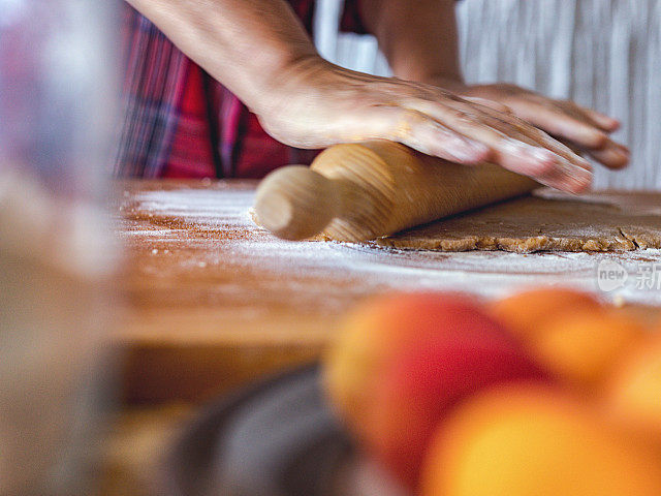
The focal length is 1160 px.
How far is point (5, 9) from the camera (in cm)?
43.8
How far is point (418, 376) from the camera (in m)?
0.42
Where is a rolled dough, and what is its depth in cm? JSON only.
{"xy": [570, 224], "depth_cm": 96.7}
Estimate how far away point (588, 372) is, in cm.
46.0
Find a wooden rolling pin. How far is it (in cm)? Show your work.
Location: (375, 192)
Opposite edges: (255, 203), (538, 184)
Span in pixels = √((538 − 255)² + (203 − 184)²) = 284 px
Real span ≈ 20.2 cm
Depth = focal length × real span / span in pixels = 1160 × 20.2 / 284 = 82.5 cm
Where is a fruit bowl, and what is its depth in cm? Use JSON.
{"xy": [289, 479], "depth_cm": 42.3}
